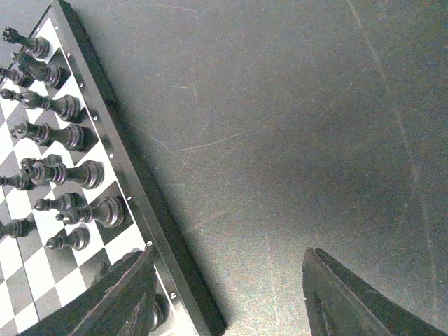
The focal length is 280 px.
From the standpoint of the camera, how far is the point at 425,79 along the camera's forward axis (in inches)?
4.49

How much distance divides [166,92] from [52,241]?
0.387 feet

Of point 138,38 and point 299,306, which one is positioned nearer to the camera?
point 299,306

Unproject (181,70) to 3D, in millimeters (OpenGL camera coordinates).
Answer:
(-26, 64, -176)

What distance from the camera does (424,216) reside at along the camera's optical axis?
0.112 meters

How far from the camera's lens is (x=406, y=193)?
115 mm

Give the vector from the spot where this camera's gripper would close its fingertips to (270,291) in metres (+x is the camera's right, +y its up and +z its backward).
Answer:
(0.023, -0.030, -0.045)

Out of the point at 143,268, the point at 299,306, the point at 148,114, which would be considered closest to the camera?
the point at 143,268

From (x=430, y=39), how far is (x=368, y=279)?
106mm

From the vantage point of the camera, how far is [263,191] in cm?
14.6

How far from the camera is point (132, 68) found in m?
0.197

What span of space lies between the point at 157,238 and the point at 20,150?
16.6cm

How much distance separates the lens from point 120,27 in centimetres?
20.5

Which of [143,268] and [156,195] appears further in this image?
[156,195]

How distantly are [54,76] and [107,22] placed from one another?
0.058 m

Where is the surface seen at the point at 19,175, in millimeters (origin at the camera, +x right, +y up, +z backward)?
(-164, -5, -220)

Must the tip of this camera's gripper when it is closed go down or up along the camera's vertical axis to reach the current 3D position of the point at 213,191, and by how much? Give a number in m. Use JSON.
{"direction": "up", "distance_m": 0.021}

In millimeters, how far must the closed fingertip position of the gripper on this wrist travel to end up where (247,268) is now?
57

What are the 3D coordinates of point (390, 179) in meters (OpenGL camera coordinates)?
(0.074, -0.005, -0.118)

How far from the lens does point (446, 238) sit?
0.355 ft

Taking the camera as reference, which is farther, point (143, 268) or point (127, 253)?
point (127, 253)

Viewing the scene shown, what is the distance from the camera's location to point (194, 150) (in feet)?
0.549

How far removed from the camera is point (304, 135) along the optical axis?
13.7cm

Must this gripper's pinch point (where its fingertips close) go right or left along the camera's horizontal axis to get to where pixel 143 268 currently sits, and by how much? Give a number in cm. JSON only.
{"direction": "left", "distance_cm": 2.6}

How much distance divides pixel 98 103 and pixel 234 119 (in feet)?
0.326

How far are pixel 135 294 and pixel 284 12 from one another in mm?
149

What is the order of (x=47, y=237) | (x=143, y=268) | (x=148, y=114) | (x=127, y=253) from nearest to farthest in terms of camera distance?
(x=143, y=268) → (x=127, y=253) → (x=148, y=114) → (x=47, y=237)
